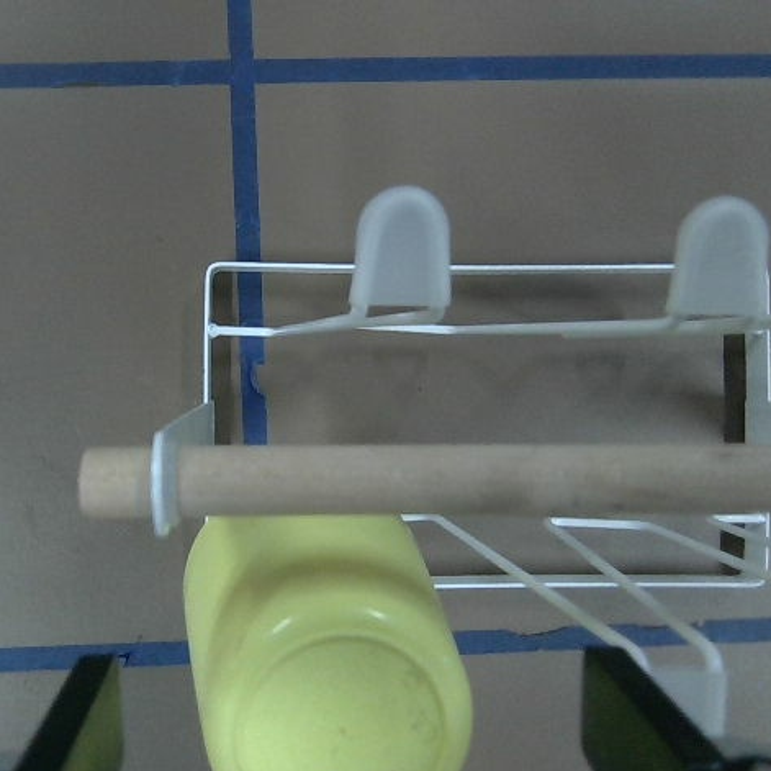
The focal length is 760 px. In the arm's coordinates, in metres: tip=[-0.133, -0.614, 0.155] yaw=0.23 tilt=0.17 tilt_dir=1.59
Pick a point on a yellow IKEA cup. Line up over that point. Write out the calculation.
Yellow IKEA cup: pixel (328, 671)
Spot straight below the gripper: (345, 667)
Offset right in the picture ≈ -0.004 m
Offset up in the picture ≈ 0.001 m
Picture right, in the arm's axes = (cos(yaw), sin(yaw)) = (cos(0.23), sin(0.23)) = (0.974, 0.228)
Picture up, in the arm's axes = (-sin(yaw), cos(yaw)) = (-0.228, 0.974)
Move = offset right × picture right + offset up × picture up = -0.004 × (0.974, 0.228) + 0.001 × (-0.228, 0.974) = (-0.004, 0.000) m
Goal = tip + move = (-0.133, -0.614) + (-0.004, 0.000) = (-0.137, -0.614) m
Distance to move = √((-0.004)² + 0.000²) = 0.004 m
Lined up before moving (within 0.02 m)? 0.004 < 0.02, so yes
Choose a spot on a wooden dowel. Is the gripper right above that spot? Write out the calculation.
Wooden dowel: pixel (357, 478)
Spot straight below the gripper: (345, 667)
Offset right in the picture ≈ 0.001 m
Offset up in the picture ≈ 0.041 m
Picture right, in the arm's axes = (cos(yaw), sin(yaw)) = (cos(0.23), sin(0.23)) = (0.974, 0.228)
Picture up, in the arm's axes = (-sin(yaw), cos(yaw)) = (-0.228, 0.974)
Move = offset right × picture right + offset up × picture up = 0.001 × (0.974, 0.228) + 0.041 × (-0.228, 0.974) = (-0.008, 0.040) m
Goal = tip + move = (-0.133, -0.614) + (-0.008, 0.040) = (-0.141, -0.574) m
Distance to move = √((-0.008)² + 0.040²) = 0.041 m
Lined up (within 0.02 m)? 0.041 ≥ 0.02, so no
